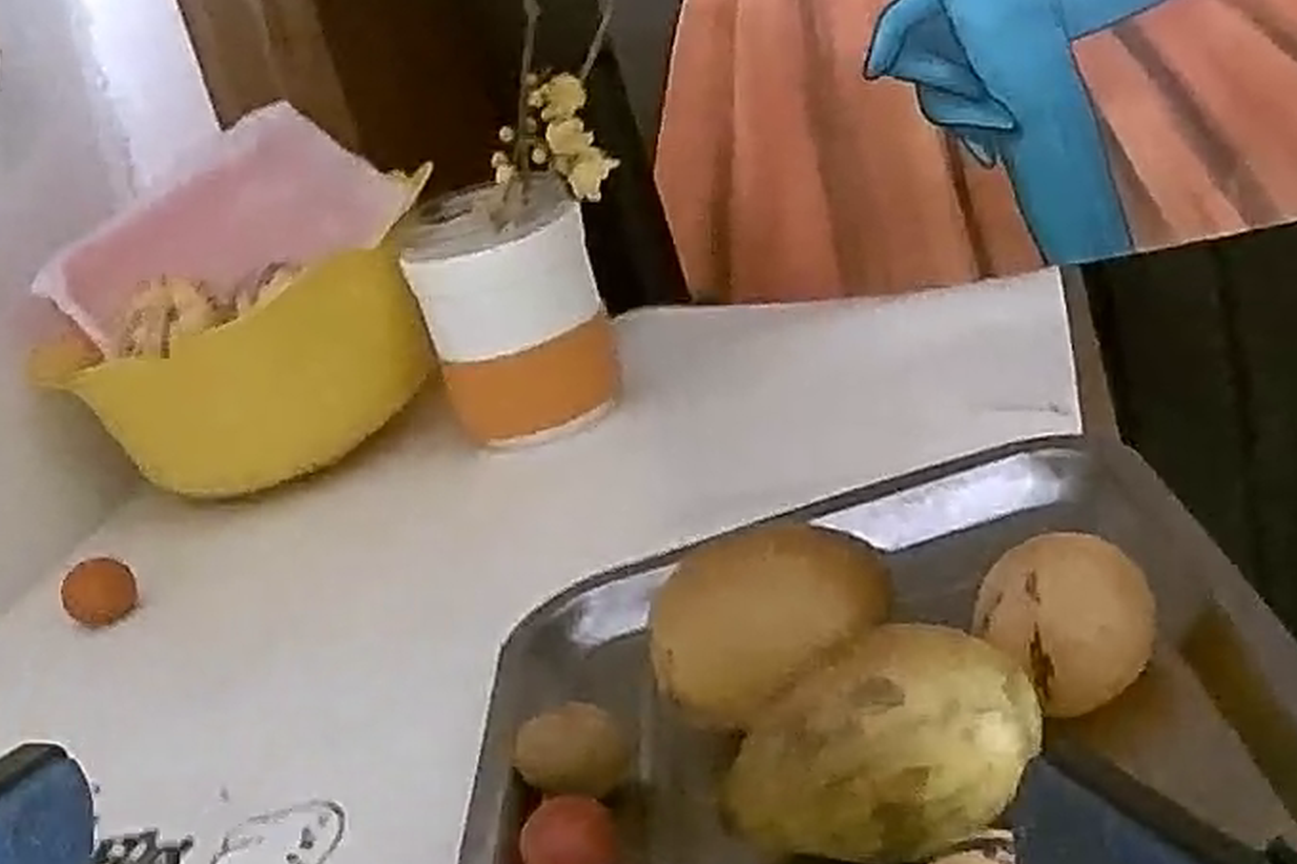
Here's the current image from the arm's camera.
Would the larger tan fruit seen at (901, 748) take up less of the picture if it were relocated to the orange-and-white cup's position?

yes

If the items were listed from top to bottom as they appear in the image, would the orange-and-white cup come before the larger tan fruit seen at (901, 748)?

yes

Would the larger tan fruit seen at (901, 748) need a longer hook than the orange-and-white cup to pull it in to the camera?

no

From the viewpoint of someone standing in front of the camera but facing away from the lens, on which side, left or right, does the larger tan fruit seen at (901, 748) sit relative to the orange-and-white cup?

right

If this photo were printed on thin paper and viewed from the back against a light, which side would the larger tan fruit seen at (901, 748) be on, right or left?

left

